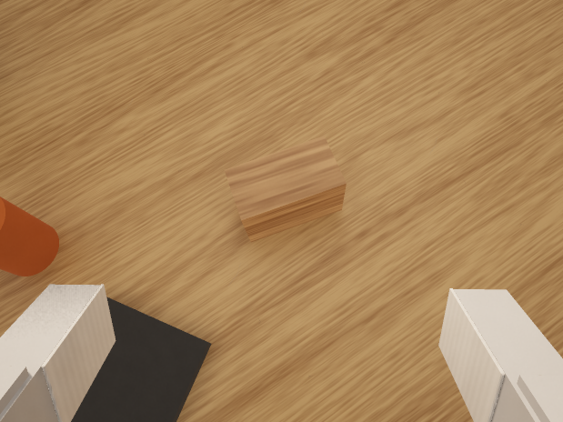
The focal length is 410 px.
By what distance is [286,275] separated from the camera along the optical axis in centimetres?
24.2

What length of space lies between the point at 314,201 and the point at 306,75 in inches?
4.51

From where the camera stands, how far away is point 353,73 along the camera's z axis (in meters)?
0.293

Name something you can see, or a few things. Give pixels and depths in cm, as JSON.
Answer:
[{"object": "tile", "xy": [142, 374], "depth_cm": 21.9}, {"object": "cylinder", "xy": [19, 239], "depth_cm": 22.4}]

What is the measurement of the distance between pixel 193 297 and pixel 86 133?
14.4 cm

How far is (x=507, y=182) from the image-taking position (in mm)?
254

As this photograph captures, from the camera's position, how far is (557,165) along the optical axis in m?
0.256

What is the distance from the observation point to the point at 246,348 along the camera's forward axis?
22.8cm

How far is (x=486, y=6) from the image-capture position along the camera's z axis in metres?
0.307

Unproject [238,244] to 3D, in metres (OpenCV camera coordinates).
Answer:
(-0.026, 0.020, 0.251)

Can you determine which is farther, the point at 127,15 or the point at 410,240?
the point at 127,15

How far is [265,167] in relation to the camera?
8.93 inches

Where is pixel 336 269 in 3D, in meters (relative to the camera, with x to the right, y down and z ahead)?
(0.032, 0.034, 0.241)

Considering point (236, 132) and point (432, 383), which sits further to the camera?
point (236, 132)

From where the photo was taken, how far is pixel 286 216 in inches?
9.13

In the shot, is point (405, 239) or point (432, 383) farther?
point (405, 239)

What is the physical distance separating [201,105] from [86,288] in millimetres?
204

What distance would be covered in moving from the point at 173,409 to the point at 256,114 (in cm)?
18.8
